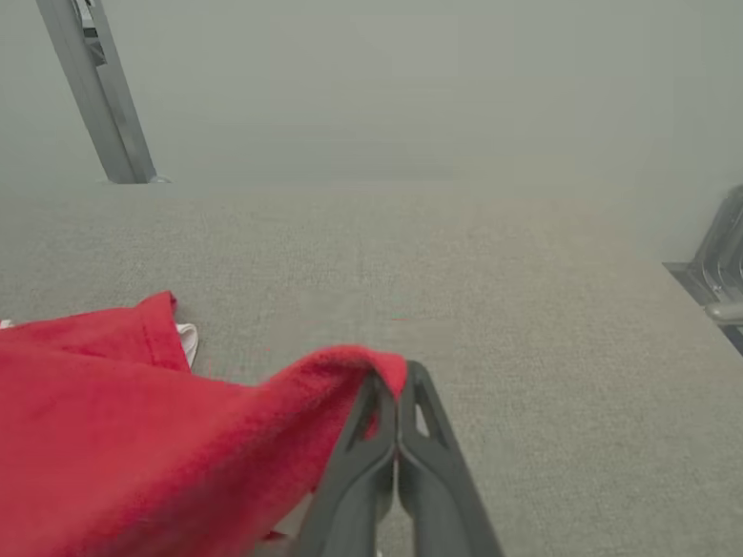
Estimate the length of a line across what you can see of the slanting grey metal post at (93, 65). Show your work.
Actual size ≈ 7.3 cm
Edge pixels: (67, 76), (117, 56)
Size in pixels = √((117 − 67)² + (76 − 56)²) = 54 px
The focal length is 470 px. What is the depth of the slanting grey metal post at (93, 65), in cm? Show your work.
Distance from the camera = focal length × actual size ÷ size in pixels = 470 × 7.3 ÷ 54 = 63.5 cm
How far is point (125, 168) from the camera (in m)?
0.70
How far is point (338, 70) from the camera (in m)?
0.62
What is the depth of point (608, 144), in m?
0.69
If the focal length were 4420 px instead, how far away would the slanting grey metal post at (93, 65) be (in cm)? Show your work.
Distance from the camera = focal length × actual size ÷ size in pixels = 4420 × 7.3 ÷ 54 = 597.5 cm
